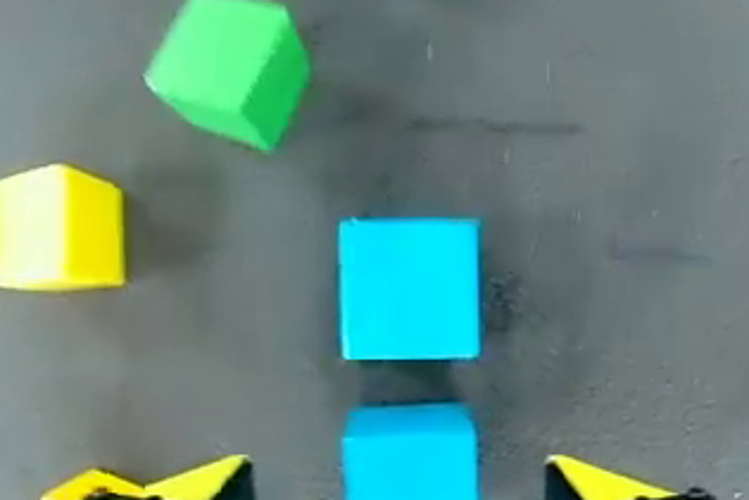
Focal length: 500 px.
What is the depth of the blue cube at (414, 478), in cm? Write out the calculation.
Physical span ≈ 3.0 cm
Edges: (343, 478), (479, 478)
Apparent span = 479 − 343 = 136 px
Depth = focal length × physical span / apparent span = 500 × 3.0 / 136 = 11.0 cm
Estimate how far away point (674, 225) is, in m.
0.138
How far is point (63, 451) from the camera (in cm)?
13.6
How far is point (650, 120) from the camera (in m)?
0.139
